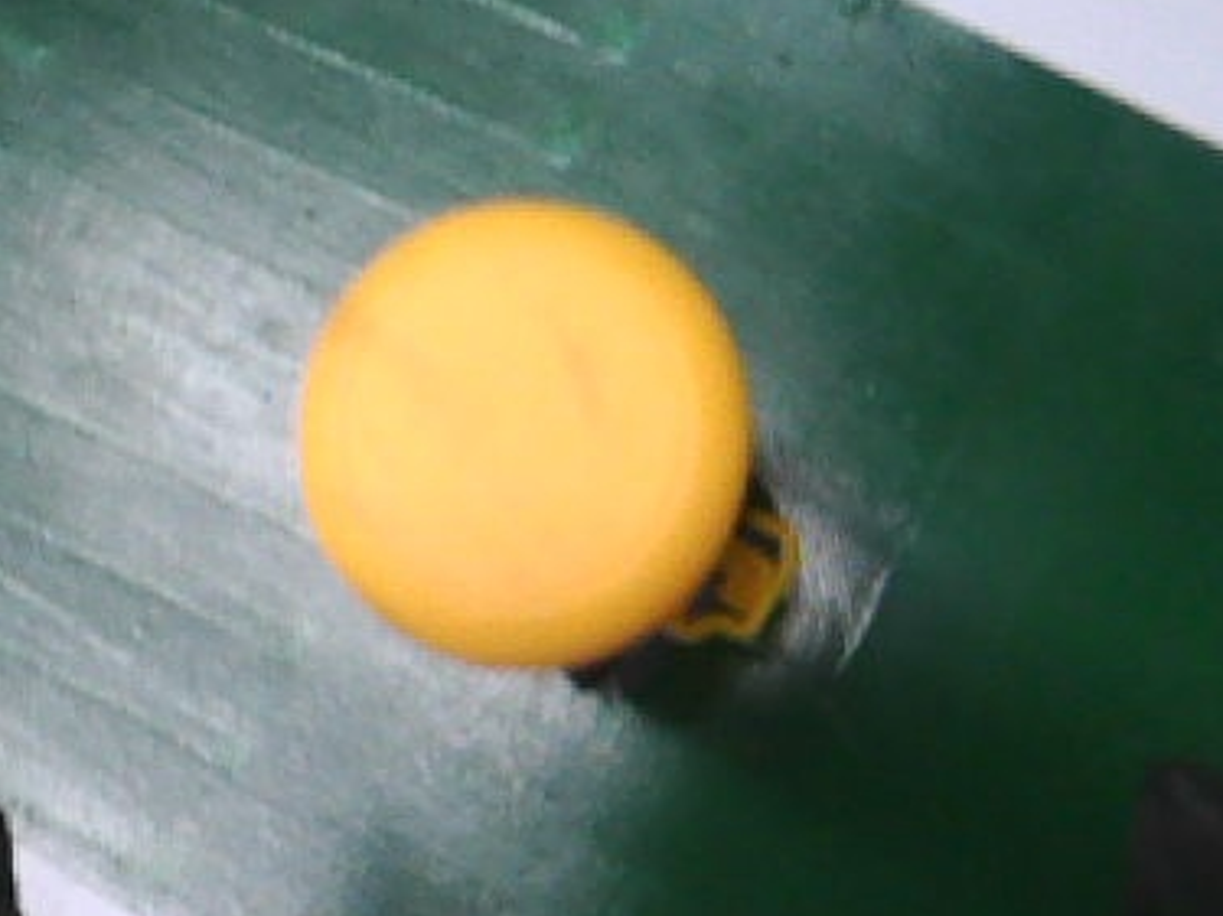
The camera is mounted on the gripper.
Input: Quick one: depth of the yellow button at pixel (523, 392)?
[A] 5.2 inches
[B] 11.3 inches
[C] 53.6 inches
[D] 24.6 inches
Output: [A]
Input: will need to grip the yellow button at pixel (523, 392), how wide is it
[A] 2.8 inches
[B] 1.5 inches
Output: [B]
